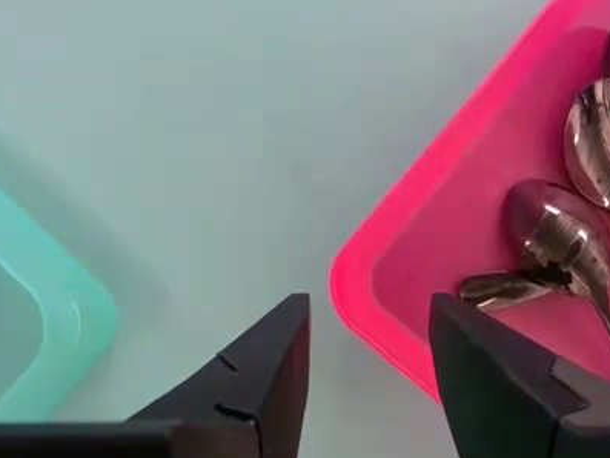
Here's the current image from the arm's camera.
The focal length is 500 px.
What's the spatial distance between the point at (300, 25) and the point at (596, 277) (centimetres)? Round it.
I get 18 cm.
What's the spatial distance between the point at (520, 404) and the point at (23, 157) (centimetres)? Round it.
I get 27 cm.
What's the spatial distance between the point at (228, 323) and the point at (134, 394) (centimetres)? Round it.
I get 6 cm.
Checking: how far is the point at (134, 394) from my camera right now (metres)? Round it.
About 0.24 m from the camera.
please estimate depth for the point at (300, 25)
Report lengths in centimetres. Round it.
The depth is 25 cm.
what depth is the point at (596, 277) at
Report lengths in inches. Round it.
Around 8 in.
